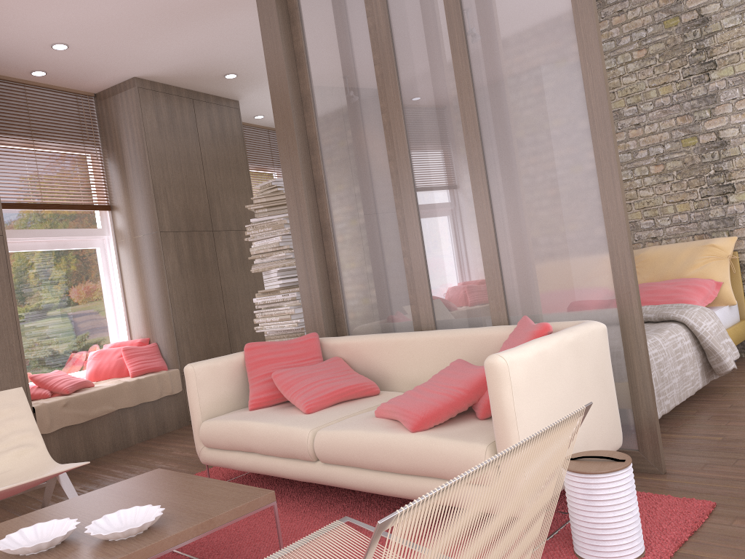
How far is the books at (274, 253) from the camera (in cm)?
576.2
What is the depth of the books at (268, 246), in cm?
577.6
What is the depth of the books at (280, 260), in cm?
577.3
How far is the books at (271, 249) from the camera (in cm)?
576.5
